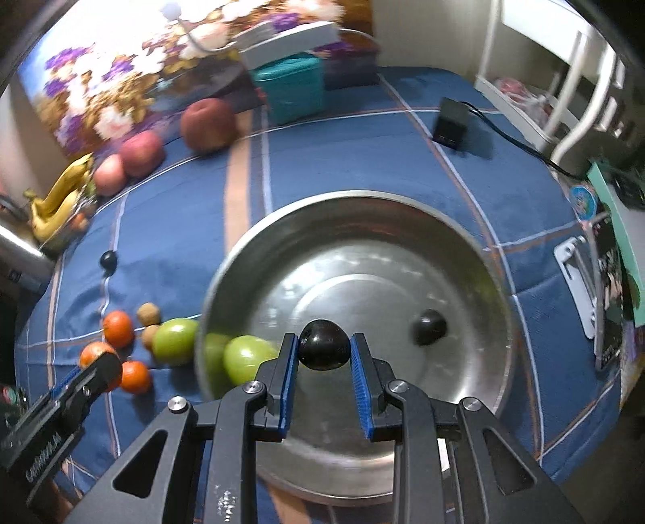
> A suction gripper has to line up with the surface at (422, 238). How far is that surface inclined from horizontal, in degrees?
approximately 53°
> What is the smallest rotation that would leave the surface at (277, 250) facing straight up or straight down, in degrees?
approximately 51°
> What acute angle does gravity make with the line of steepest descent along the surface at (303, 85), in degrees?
approximately 2°
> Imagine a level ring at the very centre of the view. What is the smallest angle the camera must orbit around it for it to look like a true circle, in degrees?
approximately 24°
